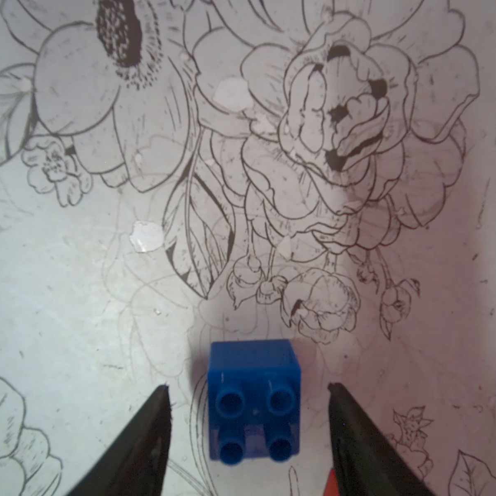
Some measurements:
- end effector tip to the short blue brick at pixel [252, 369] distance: 1.2 centimetres
